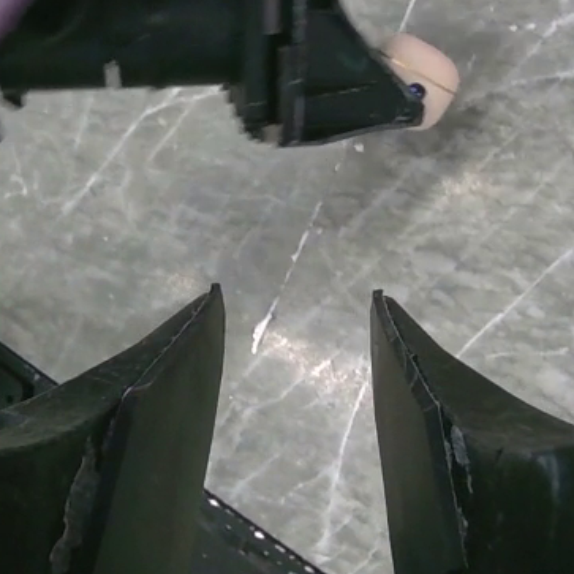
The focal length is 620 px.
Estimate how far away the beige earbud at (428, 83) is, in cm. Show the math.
Physical size ≈ 4.7 cm
Edges: (408, 35), (442, 115)
Apparent size = √((442 − 408)² + (115 − 35)²) = 87 px
Depth = focal length × physical size ÷ apparent size = 620 × 4.7 ÷ 87 = 33.5 cm
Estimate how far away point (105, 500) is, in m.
0.071
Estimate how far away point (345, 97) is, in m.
0.304
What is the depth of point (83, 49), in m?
0.253
